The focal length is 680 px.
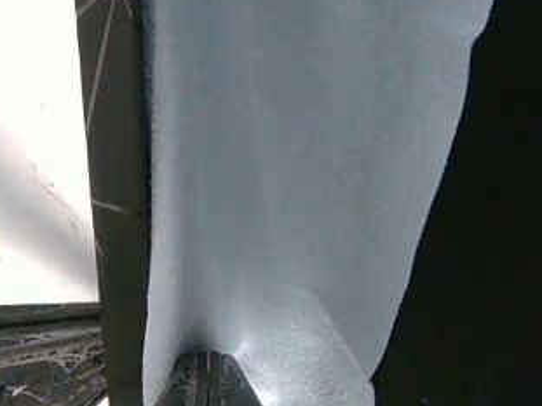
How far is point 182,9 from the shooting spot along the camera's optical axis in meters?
0.107

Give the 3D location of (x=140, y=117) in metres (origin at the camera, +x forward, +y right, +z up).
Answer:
(0.110, -0.021, 0.013)

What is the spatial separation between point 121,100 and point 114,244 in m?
0.028

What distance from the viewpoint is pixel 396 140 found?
11.2 centimetres

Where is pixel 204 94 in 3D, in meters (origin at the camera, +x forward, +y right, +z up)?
(0.114, -0.011, 0.017)

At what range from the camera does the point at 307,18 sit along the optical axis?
0.110 meters

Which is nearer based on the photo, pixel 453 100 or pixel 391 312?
pixel 453 100

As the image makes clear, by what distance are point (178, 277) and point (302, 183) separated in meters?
0.028

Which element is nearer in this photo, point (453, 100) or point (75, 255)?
point (453, 100)

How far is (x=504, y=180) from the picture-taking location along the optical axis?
0.349ft

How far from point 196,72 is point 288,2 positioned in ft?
0.058

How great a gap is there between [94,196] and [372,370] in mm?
63

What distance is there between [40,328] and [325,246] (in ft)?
0.231

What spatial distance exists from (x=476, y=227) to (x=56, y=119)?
99 mm

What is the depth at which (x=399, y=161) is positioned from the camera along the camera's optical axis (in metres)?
0.113

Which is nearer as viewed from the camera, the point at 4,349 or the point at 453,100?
the point at 453,100

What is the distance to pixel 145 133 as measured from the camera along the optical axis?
0.364 feet

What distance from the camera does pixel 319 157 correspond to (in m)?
0.119

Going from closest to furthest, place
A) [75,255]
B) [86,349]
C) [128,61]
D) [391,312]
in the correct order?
[128,61], [391,312], [86,349], [75,255]

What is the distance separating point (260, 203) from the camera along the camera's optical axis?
12.5cm

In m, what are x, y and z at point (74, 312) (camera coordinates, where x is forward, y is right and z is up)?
(0.161, -0.048, -0.026)

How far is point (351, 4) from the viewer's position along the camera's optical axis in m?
0.107

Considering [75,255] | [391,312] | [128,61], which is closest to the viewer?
[128,61]
